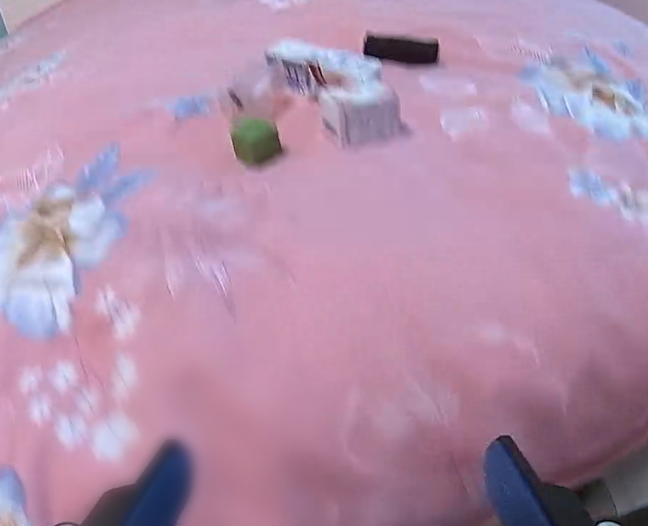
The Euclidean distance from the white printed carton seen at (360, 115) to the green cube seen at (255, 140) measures 9 centimetres.
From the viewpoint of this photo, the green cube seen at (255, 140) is 35 centimetres away.
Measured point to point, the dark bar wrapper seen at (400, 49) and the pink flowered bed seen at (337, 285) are 34 centimetres apart.
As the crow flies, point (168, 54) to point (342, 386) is 59 centimetres.
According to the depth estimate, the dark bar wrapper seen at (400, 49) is 46 centimetres from the camera.
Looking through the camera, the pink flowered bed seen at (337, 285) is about 26 centimetres away.
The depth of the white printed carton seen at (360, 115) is 35 centimetres.
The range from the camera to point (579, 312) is 24 centimetres.
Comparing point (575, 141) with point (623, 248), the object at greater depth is point (575, 141).
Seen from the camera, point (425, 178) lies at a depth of 33 centimetres.
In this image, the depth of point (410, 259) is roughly 27 centimetres.
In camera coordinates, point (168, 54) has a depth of 60 centimetres.
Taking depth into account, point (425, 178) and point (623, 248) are 16 centimetres apart.
